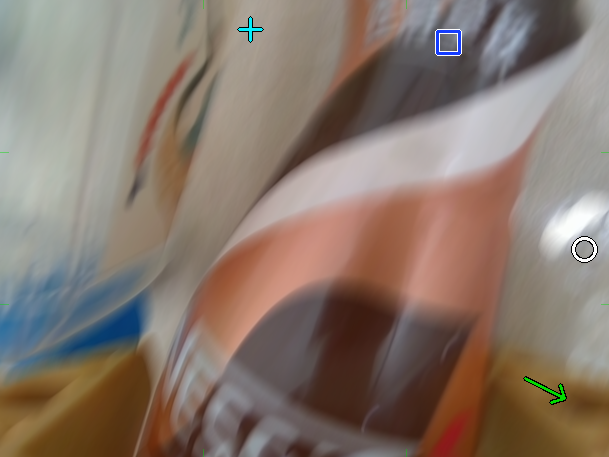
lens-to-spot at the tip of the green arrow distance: 2.8 inches
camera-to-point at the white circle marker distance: 3.3 inches
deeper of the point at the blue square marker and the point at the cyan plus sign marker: the point at the cyan plus sign marker
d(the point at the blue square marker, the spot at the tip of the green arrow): 2.7 inches
